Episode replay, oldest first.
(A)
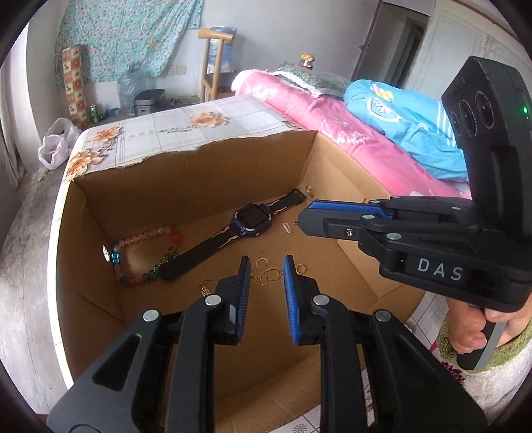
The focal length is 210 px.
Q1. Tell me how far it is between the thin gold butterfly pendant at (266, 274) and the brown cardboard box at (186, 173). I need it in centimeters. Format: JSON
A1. {"estimate_cm": 14}

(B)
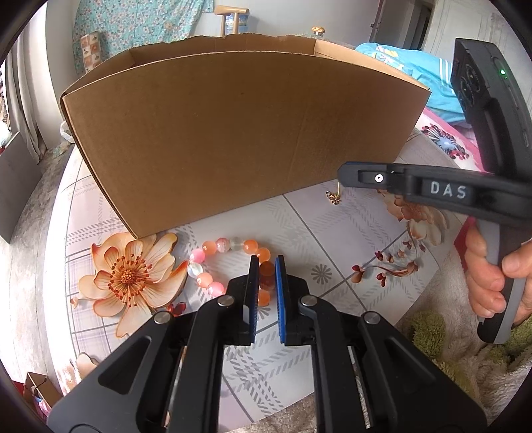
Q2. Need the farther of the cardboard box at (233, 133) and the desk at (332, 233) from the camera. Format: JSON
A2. {"estimate": "desk"}

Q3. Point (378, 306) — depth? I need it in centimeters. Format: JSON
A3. {"estimate_cm": 12}

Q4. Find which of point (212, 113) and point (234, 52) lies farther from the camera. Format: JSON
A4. {"estimate": "point (212, 113)"}

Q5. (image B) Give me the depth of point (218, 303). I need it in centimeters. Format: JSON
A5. {"estimate_cm": 8}

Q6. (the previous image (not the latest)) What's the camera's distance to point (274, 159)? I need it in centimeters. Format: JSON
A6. {"estimate_cm": 25}

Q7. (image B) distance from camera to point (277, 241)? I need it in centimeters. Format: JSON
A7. {"estimate_cm": 14}

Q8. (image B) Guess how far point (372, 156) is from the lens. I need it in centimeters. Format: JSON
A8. {"estimate_cm": 19}

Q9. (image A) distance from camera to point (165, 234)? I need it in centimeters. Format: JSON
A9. {"estimate_cm": 23}

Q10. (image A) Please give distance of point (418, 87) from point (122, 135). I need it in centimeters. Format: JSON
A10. {"estimate_cm": 297}

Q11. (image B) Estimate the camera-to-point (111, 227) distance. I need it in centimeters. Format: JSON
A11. {"estimate_cm": 13}

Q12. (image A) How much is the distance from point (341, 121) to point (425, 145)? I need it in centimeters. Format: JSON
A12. {"estimate_cm": 30}

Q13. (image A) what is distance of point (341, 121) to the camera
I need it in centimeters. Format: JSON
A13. {"estimate_cm": 54}

